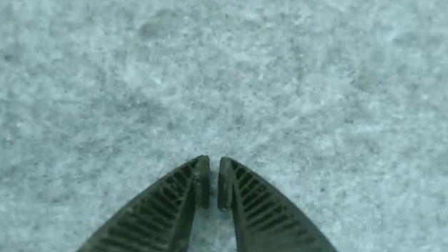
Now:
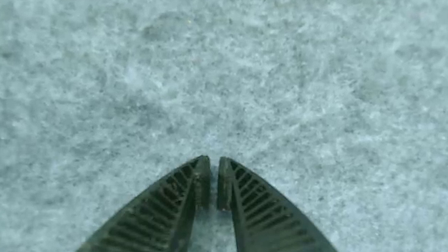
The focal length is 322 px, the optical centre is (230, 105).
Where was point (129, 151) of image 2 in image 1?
[131, 148]
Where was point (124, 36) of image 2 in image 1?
[122, 35]
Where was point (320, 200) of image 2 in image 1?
[321, 190]
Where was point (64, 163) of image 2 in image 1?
[68, 161]
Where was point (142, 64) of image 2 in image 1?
[141, 62]
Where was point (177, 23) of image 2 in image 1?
[174, 19]
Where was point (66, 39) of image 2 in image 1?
[65, 40]
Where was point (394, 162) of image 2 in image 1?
[395, 151]
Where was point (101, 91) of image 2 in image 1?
[101, 90]
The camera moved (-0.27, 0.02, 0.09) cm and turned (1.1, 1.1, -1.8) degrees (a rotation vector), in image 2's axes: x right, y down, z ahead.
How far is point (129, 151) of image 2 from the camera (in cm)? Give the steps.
Match in image 1: (131, 148)
Lens distortion: small
Corrected for the turn = (131, 148) rotated by (-1.1, -1.1, 1.8) degrees = (123, 151)
Disparity in x = 123 - 129 = -6 px, too small to triangulate
Estimated depth ≈ 11.7 cm
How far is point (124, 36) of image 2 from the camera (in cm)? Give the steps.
Match in image 1: (122, 35)
Lens distortion: small
Corrected for the turn = (122, 35) rotated by (-1.1, -1.1, 1.8) degrees = (118, 38)
Disparity in x = 118 - 124 = -6 px, too small to triangulate
Estimated depth ≈ 11.6 cm
